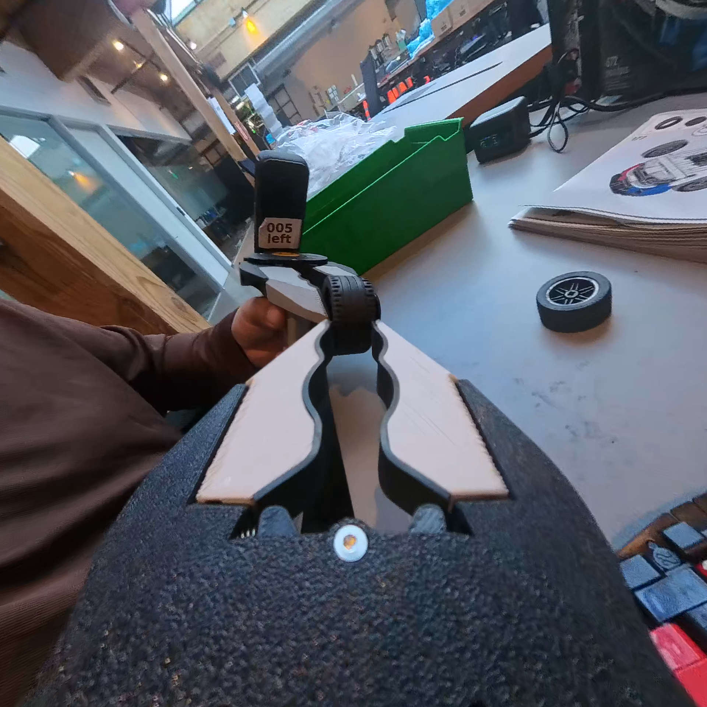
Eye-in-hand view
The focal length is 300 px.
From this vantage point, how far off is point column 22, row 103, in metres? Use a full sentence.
The range from the camera to point column 22, row 103 is 2.710 metres.
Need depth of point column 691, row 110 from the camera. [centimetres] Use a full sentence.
The z-distance from the camera to point column 691, row 110 is 29.6 centimetres.
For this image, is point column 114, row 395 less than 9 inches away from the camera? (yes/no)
no
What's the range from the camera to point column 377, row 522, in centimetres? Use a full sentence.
Point column 377, row 522 sits 19.7 centimetres from the camera.
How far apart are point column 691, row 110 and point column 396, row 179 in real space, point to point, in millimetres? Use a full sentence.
The distance separating point column 691, row 110 and point column 396, row 179 is roughly 297 millimetres.
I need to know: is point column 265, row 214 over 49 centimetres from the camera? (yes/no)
no
